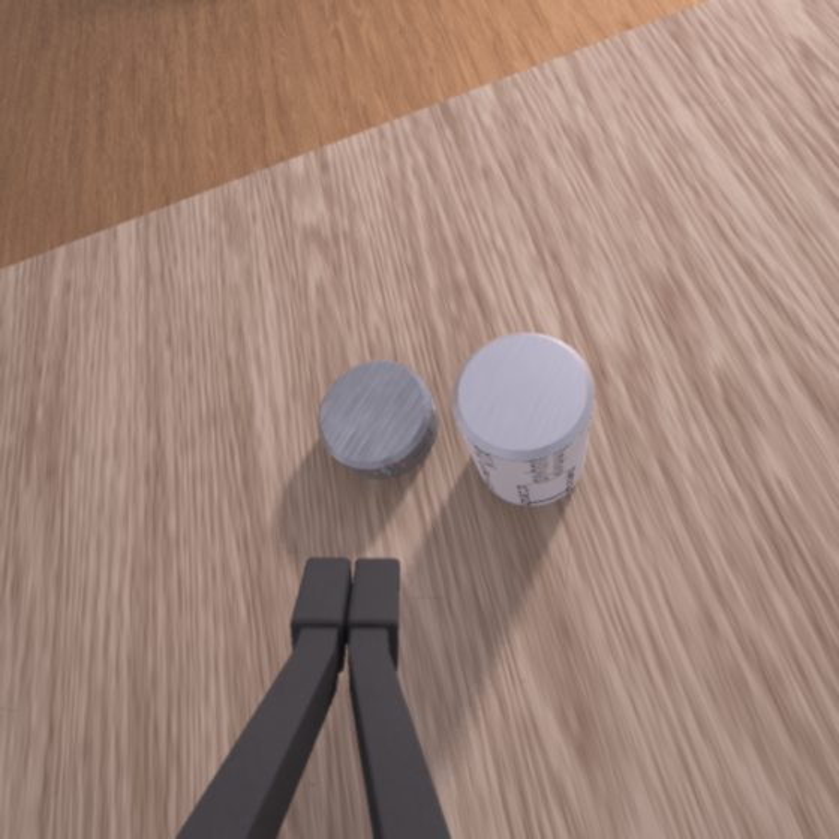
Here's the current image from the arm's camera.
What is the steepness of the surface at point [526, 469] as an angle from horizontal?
Roughly 90 degrees
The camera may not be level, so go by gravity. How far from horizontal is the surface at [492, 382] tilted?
Roughly 0 degrees
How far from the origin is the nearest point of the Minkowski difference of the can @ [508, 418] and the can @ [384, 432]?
Roughly 0.03 m
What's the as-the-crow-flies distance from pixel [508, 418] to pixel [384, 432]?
Roughly 0.12 m
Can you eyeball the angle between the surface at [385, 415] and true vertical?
Roughly 90 degrees
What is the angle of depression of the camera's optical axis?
Roughly 64 degrees
